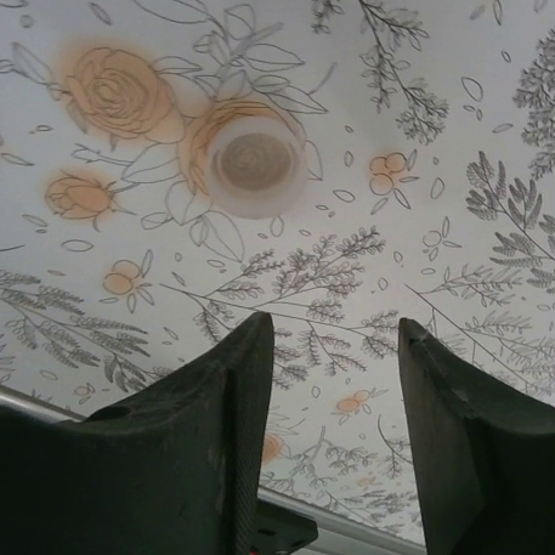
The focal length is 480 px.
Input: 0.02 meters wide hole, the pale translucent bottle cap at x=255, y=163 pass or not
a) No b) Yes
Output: a
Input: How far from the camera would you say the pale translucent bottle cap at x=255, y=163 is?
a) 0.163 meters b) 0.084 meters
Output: a
